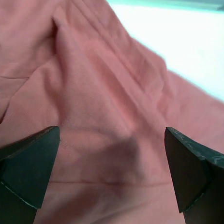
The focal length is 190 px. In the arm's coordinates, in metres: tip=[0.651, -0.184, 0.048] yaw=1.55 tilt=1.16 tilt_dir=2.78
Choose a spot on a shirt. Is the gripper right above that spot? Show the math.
Shirt: at (111, 79)
Going straight down, the gripper lands at: (95, 131)
Offset right in the image ≈ 0.019 m
Offset up in the image ≈ 0.053 m
Image right, in the arm's axes = (cos(yaw), sin(yaw)) = (cos(1.55), sin(1.55)) = (0.021, 1.000)
Image up, in the arm's axes = (-sin(yaw), cos(yaw)) = (-1.000, 0.021)
Move = offset right × image right + offset up × image up = 0.019 × (0.021, 1.000) + 0.053 × (-1.000, 0.021) = (-0.053, 0.020) m
Goal = tip + move = (0.651, -0.184) + (-0.053, 0.020) = (0.598, -0.164) m
Length of the move = √((-0.053)² + 0.020²) = 0.057 m
Lined up (within 0.02 m)? 0.057 ≥ 0.02, so no
